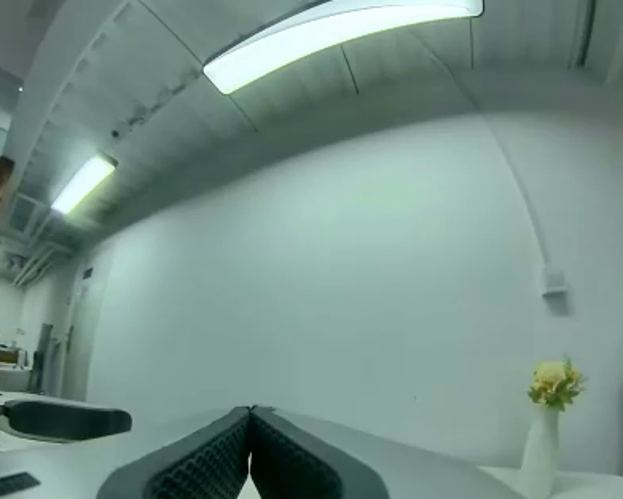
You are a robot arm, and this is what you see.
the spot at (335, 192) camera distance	120.5cm
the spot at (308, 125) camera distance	151.0cm
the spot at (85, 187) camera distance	145.9cm
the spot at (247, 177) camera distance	151.1cm
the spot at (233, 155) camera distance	168.8cm
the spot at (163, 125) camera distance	152.0cm
